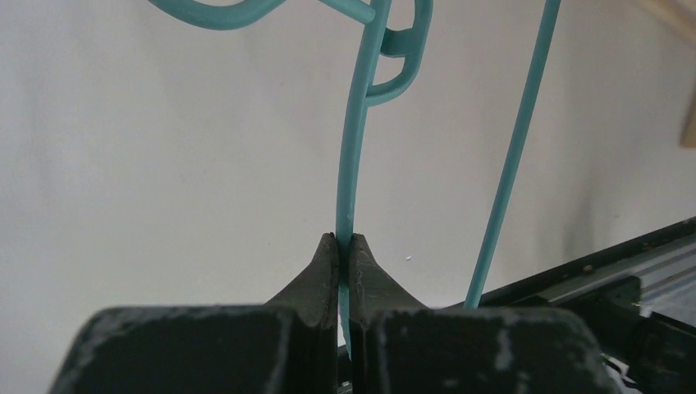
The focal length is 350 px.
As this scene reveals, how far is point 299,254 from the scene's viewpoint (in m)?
0.323

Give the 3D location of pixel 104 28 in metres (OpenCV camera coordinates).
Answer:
(-0.173, -0.120, 0.246)

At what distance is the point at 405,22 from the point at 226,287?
0.944ft

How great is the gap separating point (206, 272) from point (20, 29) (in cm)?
20.9

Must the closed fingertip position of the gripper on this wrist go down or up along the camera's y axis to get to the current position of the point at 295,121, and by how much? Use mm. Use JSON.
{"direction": "up", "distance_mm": 84}

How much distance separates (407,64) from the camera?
0.143 meters

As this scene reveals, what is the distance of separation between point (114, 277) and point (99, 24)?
0.608 ft

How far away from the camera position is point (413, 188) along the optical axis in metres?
0.355

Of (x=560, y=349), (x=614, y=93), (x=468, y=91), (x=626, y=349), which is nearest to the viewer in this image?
(x=560, y=349)

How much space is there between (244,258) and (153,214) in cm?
8.0

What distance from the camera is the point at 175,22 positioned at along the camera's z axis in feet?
0.853

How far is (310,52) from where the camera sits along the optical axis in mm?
299

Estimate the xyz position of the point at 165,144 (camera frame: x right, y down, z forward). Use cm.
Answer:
(-14.2, -4.2, 27.1)

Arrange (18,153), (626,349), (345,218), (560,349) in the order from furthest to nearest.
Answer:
(626,349) > (18,153) > (345,218) > (560,349)

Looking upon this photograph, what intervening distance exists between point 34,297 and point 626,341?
570 mm

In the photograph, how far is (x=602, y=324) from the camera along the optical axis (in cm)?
42.7

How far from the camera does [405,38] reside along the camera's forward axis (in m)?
0.140

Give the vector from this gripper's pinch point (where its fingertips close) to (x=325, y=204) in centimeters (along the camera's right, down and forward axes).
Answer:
(-2.1, -1.2, 17.5)

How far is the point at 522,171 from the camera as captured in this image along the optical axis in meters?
0.401

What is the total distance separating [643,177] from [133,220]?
1.999 feet

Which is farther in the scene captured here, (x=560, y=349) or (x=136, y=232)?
(x=136, y=232)

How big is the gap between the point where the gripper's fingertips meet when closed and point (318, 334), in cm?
10.5

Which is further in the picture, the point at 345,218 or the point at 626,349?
the point at 626,349

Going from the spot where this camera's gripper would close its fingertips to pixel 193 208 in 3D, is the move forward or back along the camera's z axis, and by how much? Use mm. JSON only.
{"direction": "forward", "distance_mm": 136}

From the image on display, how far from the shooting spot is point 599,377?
3.1cm

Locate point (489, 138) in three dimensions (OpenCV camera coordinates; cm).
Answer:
(15.0, -6.5, 37.8)

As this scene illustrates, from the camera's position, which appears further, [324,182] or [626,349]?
[626,349]
